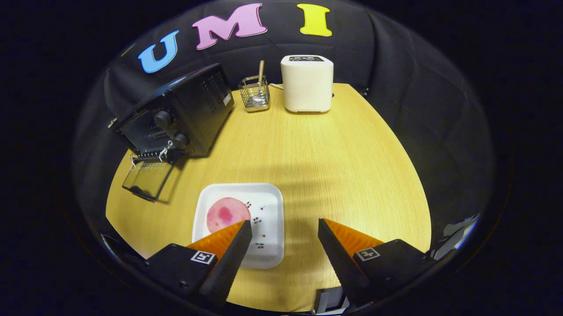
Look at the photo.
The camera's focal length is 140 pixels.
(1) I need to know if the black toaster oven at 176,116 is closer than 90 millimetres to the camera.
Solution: Nope.
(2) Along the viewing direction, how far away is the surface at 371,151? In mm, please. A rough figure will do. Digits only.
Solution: 264
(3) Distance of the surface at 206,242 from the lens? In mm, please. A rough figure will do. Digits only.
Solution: 87
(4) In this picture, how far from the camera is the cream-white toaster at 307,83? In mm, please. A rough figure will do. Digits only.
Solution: 276
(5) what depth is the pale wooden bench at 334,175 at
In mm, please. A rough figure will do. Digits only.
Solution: 243
